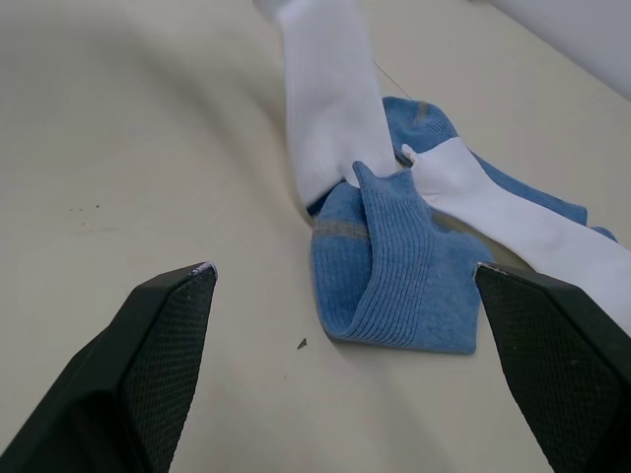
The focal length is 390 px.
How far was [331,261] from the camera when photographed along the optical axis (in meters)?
0.203

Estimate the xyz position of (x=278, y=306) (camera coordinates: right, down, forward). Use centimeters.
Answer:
(-1.9, 3.5, 19.3)

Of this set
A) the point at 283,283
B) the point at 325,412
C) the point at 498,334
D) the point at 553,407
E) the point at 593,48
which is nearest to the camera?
the point at 553,407

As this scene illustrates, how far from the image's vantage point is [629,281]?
0.251m

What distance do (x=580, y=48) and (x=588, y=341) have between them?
0.700 metres

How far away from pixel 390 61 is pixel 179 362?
40.8cm

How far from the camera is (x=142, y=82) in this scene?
0.274 m

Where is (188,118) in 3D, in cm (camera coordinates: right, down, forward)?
(-8.7, -8.0, 26.2)

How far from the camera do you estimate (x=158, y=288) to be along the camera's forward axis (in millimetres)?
76

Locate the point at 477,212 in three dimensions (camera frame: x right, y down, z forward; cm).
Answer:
(11.3, -1.7, 26.7)

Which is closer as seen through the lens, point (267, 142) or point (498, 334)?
point (498, 334)

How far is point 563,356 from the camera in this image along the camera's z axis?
6.7 cm

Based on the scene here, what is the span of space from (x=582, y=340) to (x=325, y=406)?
12.7cm

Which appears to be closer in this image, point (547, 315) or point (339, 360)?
point (547, 315)

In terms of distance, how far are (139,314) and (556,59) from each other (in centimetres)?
69.5

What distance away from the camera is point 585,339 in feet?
0.205

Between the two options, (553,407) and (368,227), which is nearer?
(553,407)

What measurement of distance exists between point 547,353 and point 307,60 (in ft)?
0.664

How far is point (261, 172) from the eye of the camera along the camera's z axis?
249 mm

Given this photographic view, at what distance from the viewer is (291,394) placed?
0.547 ft

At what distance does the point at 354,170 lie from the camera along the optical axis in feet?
0.771

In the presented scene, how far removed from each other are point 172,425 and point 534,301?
0.074 meters

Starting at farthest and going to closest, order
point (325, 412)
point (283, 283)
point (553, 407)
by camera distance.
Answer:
point (283, 283) > point (325, 412) > point (553, 407)
